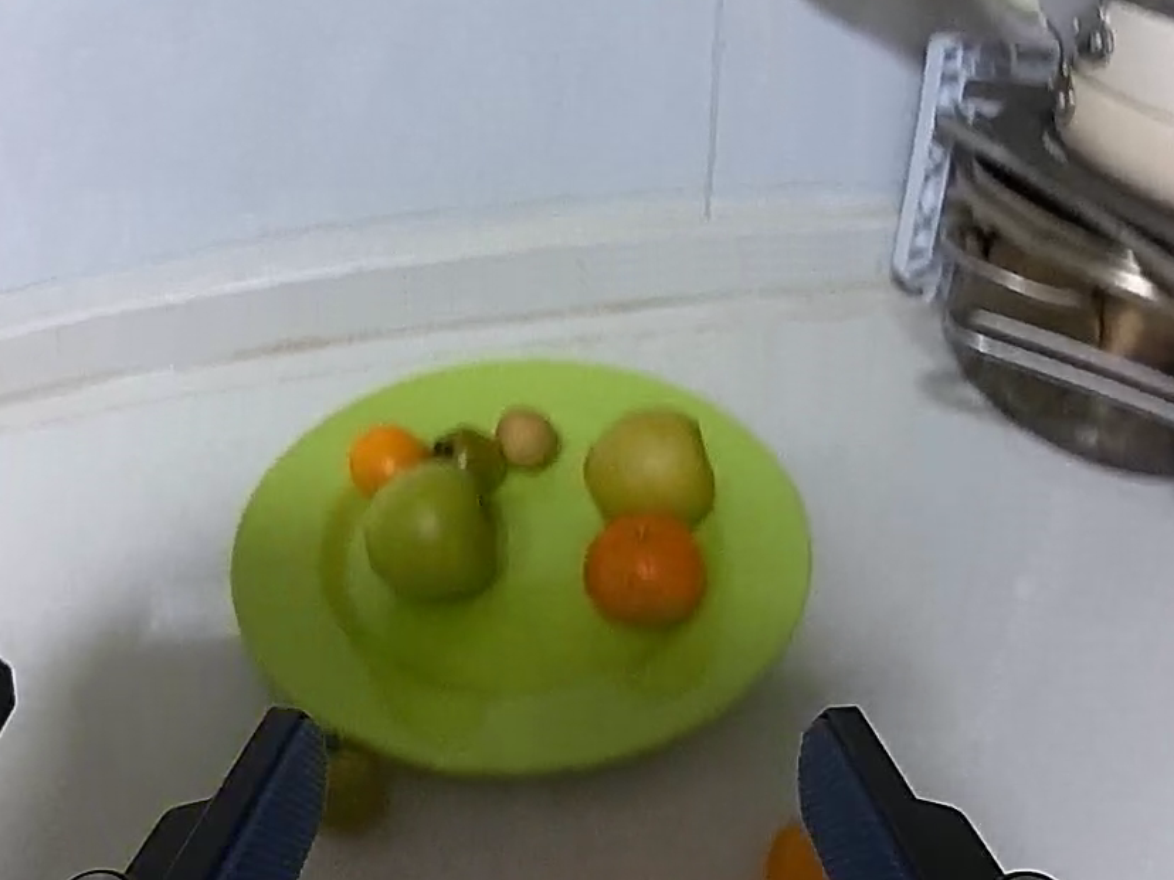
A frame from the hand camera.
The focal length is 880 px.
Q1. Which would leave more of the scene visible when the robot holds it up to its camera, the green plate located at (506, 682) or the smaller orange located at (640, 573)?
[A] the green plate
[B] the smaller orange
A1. B

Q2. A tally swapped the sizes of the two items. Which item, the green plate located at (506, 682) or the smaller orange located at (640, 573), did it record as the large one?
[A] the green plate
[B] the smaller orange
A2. B

